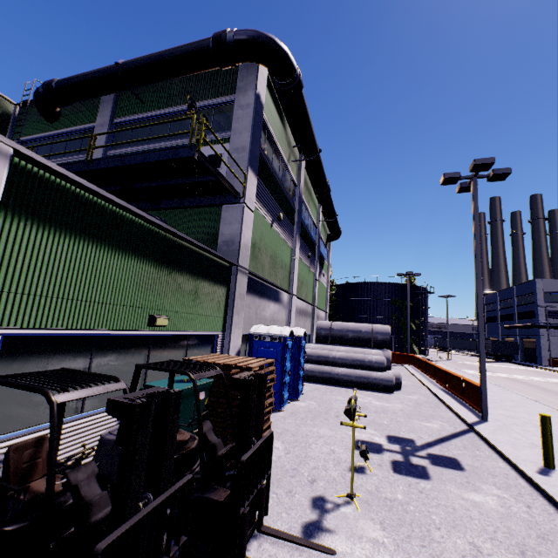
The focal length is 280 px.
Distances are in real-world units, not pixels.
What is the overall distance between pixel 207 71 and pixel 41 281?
1300 centimetres

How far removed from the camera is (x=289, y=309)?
17766 mm

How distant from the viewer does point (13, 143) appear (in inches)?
149

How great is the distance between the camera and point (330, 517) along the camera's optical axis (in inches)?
177

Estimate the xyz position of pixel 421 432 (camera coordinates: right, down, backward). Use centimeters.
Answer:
(452, 488, -884)

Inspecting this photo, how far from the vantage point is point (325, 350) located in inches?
734

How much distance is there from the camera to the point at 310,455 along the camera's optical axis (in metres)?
6.64

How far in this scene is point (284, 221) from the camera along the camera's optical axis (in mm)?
16641

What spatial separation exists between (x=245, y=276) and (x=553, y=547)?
9680 millimetres

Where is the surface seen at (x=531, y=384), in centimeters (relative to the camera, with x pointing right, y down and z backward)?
(2127, 886, -2352)

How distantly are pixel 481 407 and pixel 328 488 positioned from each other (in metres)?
8.40

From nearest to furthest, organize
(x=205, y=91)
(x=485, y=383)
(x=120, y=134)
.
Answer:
(x=485, y=383) < (x=205, y=91) < (x=120, y=134)

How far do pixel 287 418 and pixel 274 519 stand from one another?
4.94 meters

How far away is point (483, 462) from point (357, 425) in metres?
4.80

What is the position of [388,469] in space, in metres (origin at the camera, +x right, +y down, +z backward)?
(2.45, 4.26, -6.25)

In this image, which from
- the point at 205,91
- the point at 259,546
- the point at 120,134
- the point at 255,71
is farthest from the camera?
the point at 120,134

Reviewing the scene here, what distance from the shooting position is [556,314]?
48.6 meters

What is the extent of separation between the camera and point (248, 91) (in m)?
11.8

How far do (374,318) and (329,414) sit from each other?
41538 millimetres

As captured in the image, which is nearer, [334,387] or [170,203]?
[170,203]

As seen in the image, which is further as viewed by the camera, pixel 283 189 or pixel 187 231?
pixel 283 189

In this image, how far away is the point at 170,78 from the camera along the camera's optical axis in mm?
12469

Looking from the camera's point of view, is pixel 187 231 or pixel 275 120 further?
pixel 275 120
